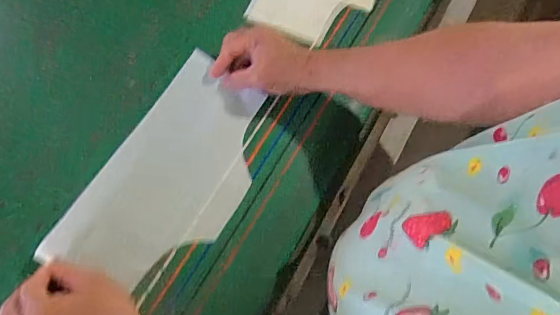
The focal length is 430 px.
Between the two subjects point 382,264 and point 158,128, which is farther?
point 158,128

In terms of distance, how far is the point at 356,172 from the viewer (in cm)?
57.0

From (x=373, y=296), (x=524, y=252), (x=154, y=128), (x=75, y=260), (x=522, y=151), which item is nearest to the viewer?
(x=524, y=252)

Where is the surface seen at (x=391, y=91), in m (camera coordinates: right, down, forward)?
(0.128, -0.076, 0.496)

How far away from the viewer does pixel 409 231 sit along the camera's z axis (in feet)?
1.129

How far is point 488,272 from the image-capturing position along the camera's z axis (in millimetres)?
257

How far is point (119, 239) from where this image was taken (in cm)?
52.5

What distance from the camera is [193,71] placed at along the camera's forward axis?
588 millimetres

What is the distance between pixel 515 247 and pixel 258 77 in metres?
0.376

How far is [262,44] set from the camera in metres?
0.554

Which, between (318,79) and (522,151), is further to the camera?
(318,79)

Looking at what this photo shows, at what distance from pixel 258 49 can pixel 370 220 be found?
266mm

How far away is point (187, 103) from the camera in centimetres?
59.3

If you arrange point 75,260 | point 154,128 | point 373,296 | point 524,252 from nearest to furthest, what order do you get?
point 524,252 < point 373,296 < point 75,260 < point 154,128

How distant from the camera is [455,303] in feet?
0.891

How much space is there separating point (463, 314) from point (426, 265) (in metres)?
0.054

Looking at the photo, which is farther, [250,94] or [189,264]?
[250,94]

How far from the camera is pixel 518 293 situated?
9.20 inches

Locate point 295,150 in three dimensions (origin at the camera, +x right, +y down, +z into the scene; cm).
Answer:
(2.1, -0.9, 57.4)

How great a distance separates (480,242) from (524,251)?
0.110 ft

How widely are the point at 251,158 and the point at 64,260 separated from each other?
25.1cm

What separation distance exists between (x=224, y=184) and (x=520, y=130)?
0.344 meters

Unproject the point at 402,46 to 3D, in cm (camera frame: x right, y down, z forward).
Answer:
(14.1, -12.8, 49.7)
